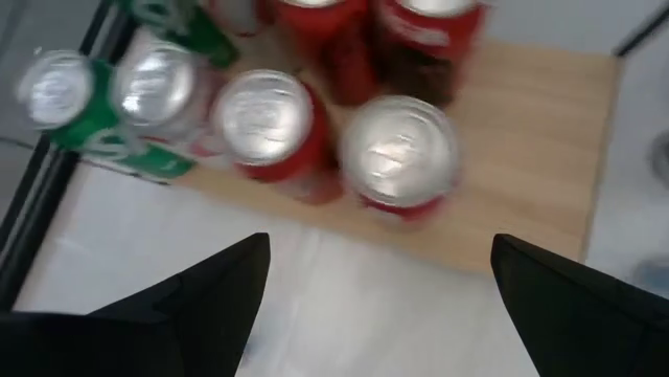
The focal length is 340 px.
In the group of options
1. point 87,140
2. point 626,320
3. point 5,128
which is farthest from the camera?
point 5,128

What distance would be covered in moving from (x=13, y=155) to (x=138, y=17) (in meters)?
0.30

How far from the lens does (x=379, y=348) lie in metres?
0.30

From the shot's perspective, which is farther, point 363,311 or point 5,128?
point 5,128

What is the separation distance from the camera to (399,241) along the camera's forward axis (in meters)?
0.27

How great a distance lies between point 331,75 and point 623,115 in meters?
0.27

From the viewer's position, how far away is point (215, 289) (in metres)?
0.07

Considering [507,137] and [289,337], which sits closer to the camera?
[507,137]

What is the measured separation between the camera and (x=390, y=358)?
0.30 meters

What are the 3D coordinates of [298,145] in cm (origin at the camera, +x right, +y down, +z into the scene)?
(-2.0, -2.4, 17.6)

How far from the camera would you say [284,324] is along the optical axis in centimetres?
32.3

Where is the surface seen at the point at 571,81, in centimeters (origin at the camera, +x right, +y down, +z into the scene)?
(18.7, -8.8, 26.7)

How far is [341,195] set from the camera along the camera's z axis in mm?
284

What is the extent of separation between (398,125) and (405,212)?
42 mm

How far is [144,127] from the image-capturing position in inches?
7.75

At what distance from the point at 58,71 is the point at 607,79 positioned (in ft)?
1.29

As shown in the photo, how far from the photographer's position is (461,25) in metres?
0.18

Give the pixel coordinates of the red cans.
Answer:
[402, 157]
